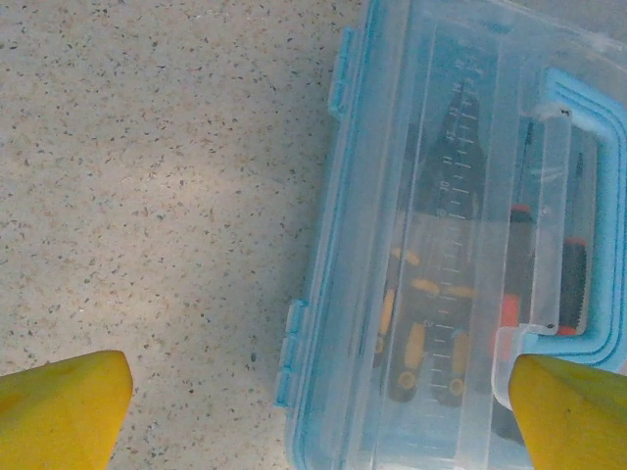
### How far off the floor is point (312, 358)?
7.4 cm

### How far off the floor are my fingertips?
15.5 cm

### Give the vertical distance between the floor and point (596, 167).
12.0 cm

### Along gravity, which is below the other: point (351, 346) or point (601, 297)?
Point (351, 346)

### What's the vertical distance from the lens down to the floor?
24.9 cm

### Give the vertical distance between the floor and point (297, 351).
6.7 cm

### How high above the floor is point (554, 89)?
12.5 cm

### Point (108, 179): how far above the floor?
0.0 cm

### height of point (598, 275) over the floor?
12.1 cm

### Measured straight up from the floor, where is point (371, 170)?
8.7 cm

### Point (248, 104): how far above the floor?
0.0 cm

